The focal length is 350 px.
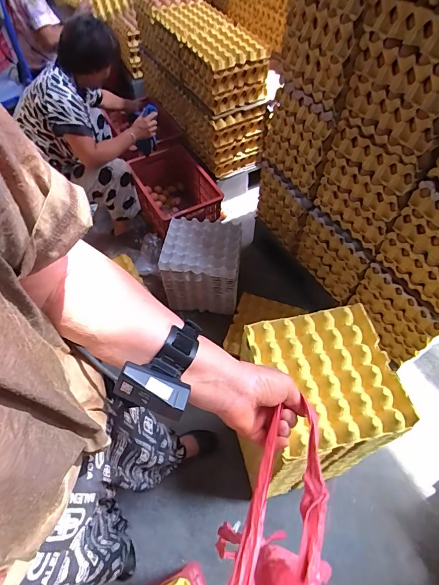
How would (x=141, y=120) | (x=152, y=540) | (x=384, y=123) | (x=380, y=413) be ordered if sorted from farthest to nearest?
(x=141, y=120)
(x=152, y=540)
(x=384, y=123)
(x=380, y=413)

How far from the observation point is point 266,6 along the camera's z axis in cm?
189.2

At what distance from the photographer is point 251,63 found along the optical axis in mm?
1579

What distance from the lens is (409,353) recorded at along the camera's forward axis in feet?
3.983

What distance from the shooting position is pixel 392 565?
112.0cm

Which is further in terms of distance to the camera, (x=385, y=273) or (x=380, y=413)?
(x=385, y=273)

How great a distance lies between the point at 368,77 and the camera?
870mm

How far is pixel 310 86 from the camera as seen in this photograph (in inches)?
41.89

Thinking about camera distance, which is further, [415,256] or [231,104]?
[231,104]

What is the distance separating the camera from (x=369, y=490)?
1.194 meters

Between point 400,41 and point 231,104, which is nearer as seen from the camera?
point 400,41

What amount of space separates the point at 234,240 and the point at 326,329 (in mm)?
691

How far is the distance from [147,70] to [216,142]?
3.099ft

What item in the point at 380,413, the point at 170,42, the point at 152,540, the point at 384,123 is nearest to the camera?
the point at 380,413

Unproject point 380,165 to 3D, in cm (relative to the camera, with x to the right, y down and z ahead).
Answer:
(44.7, -35.3, 97.9)

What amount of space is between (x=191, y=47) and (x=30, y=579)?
190.8 cm

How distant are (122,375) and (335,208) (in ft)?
3.497

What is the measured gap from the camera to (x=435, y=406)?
1.399 meters

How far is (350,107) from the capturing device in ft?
3.291

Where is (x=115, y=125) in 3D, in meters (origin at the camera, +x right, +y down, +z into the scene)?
(-0.640, -1.031, 2.184)

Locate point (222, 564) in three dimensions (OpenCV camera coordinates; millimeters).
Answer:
(11, 844, 1098)

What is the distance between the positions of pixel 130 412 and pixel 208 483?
0.749 meters

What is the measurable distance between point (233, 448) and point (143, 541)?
15.76 inches
